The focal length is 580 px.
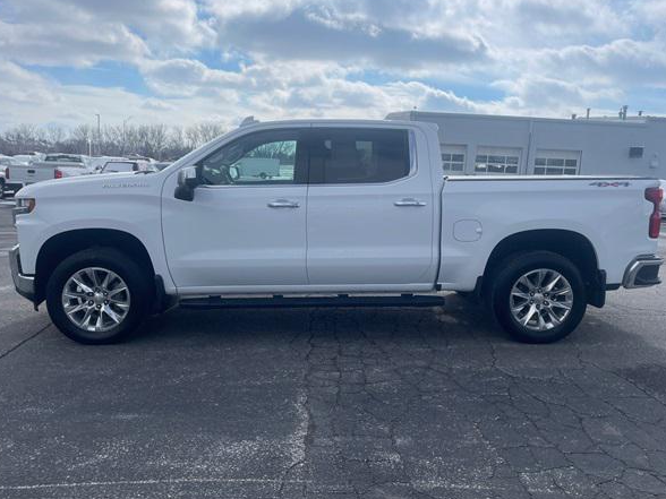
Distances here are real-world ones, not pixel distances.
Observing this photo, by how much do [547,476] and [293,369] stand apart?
2255 millimetres

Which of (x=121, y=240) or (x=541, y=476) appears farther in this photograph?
(x=121, y=240)

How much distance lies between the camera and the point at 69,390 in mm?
4497

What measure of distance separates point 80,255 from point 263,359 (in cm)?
198

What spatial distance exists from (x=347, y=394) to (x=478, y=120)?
102ft

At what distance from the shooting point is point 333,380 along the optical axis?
473 centimetres

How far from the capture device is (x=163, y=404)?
4273 millimetres

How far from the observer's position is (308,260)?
5485mm

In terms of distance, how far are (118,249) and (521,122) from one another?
3152cm

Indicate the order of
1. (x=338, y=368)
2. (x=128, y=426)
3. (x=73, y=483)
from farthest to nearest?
(x=338, y=368)
(x=128, y=426)
(x=73, y=483)

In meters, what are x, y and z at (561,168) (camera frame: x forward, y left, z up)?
(34.26, -13.46, 4.81)

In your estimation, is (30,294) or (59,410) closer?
(59,410)

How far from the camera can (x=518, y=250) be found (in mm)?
5761

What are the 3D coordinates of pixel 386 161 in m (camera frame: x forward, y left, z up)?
(5.61, -0.52, 0.86)

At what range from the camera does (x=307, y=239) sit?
546 cm

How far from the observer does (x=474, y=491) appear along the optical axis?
3.23 m

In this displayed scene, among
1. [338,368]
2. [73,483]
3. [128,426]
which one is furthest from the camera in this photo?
[338,368]

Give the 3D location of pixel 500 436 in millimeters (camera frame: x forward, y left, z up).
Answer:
(3863, -1104, -1235)

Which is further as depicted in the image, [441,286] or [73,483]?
[441,286]

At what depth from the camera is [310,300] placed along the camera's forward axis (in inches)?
220

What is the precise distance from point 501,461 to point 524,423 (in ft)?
1.91

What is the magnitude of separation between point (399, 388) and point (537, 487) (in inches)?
58.1

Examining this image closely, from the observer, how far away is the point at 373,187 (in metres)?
5.50
